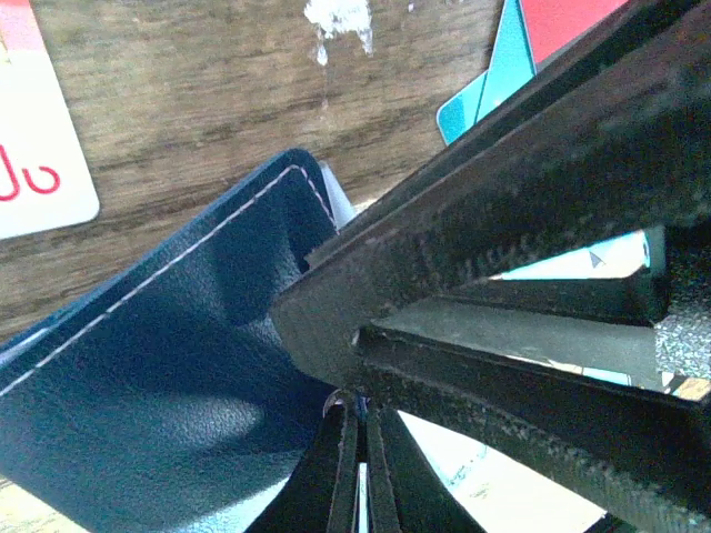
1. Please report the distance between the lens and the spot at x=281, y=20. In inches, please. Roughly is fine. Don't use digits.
three inches
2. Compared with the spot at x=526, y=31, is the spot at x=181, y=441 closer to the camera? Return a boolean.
true
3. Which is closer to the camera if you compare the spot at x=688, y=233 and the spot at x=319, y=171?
the spot at x=688, y=233
